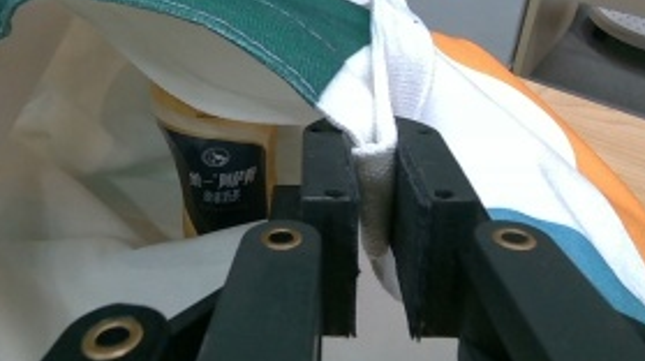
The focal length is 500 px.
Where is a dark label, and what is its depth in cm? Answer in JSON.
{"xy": [220, 165], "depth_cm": 23.4}
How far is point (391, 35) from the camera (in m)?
0.142
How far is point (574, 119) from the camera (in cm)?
42.0
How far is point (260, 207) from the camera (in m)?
0.257
